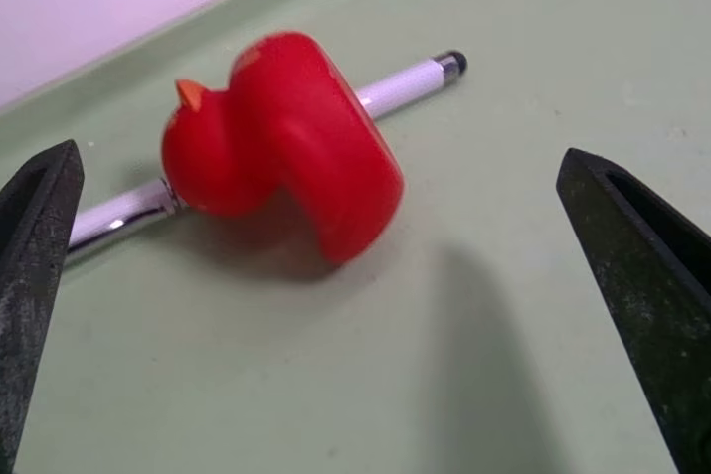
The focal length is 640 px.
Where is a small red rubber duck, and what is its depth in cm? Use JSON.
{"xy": [263, 135], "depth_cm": 12.6}
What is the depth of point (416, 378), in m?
0.131
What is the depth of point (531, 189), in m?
0.161
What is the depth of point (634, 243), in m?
0.094
